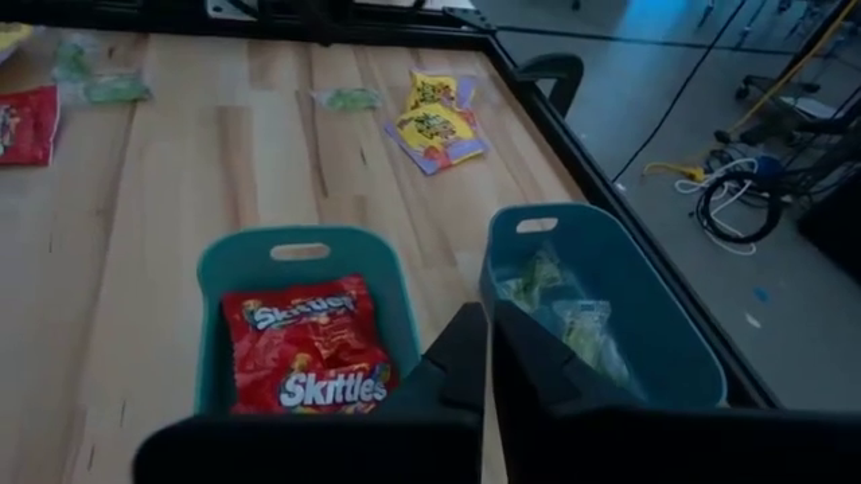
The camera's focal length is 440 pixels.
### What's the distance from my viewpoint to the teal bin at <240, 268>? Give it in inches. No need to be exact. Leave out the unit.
10

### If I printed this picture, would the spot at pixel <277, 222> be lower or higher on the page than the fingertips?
higher

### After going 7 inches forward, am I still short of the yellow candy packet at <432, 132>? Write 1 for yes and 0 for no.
1

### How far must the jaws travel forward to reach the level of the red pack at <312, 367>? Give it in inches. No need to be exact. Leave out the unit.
3

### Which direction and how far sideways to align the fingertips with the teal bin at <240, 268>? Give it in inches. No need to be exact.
5 to the left

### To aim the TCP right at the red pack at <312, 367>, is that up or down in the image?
down

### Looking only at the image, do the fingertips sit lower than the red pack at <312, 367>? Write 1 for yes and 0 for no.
0

